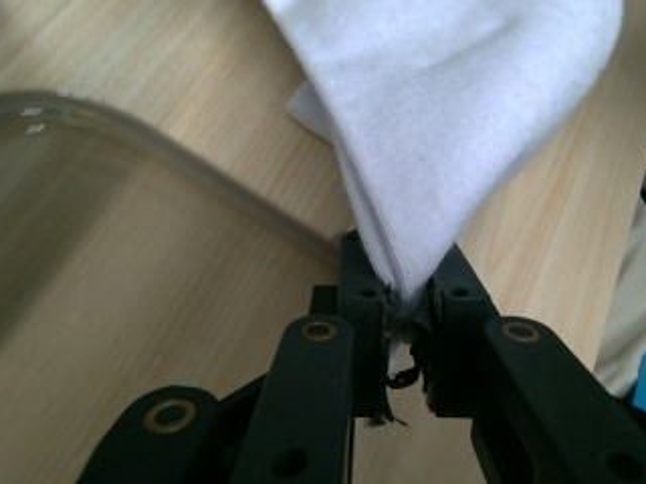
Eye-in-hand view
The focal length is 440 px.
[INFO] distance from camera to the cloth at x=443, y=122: 0.098 meters
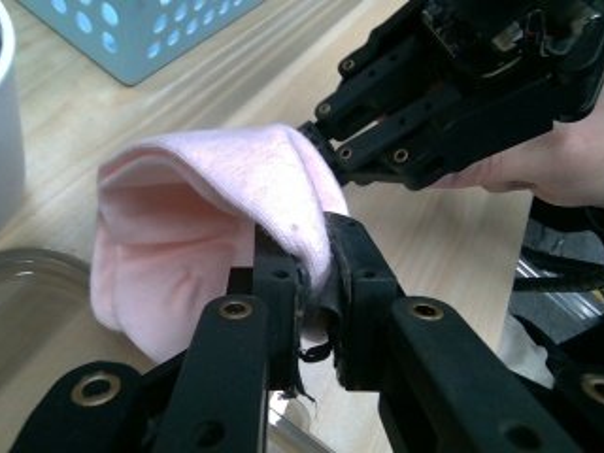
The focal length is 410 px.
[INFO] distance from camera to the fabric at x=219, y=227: 0.125 meters
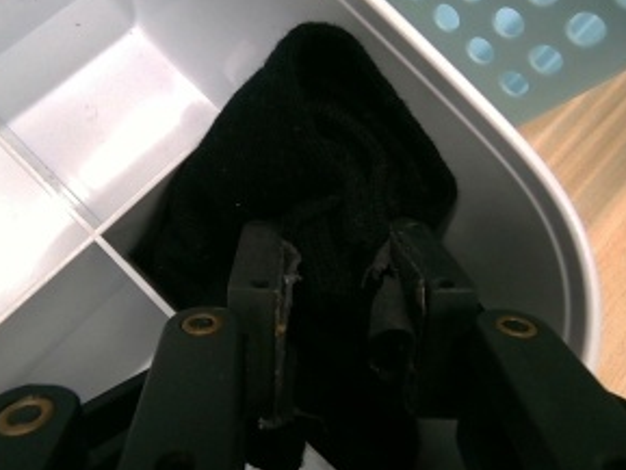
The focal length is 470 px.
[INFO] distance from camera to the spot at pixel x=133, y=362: 0.133 meters
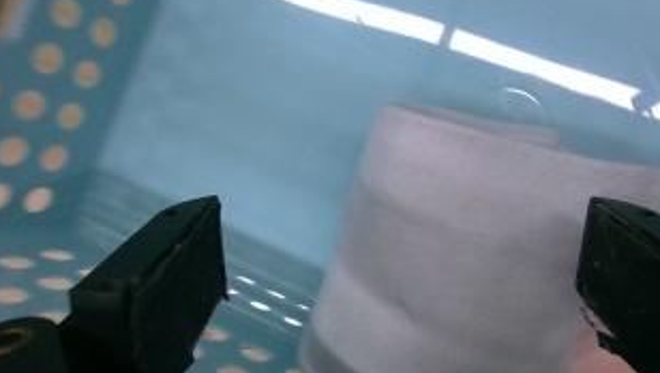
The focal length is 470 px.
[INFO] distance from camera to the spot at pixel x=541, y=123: 0.149 meters
